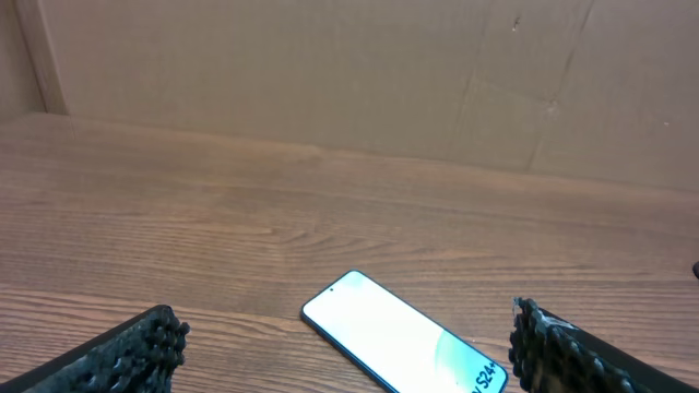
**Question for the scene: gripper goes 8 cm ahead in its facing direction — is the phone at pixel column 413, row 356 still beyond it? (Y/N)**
Y

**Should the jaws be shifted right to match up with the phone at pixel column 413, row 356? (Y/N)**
Y

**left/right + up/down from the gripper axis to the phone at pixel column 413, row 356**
right: 4.8 cm, down: 15.6 cm

